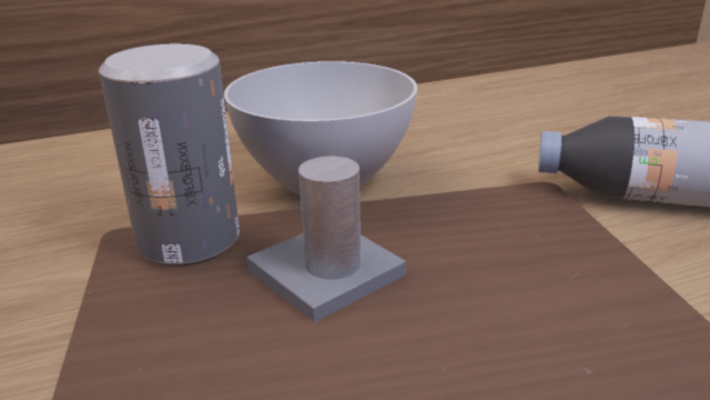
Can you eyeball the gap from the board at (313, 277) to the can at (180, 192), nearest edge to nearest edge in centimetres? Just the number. 2
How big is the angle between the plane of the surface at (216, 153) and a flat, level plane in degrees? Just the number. 90
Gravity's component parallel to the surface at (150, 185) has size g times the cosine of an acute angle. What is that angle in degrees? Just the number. 0
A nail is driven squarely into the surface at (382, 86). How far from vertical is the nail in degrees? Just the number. 78
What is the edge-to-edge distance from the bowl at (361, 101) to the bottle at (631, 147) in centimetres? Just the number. 9
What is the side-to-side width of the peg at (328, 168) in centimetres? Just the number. 3
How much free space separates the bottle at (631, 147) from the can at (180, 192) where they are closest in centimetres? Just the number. 21
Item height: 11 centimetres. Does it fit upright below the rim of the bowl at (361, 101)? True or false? false
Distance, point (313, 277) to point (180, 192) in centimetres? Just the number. 9
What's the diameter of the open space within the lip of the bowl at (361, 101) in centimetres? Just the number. 13
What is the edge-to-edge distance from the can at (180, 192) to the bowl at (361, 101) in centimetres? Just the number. 2
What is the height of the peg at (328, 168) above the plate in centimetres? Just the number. 6
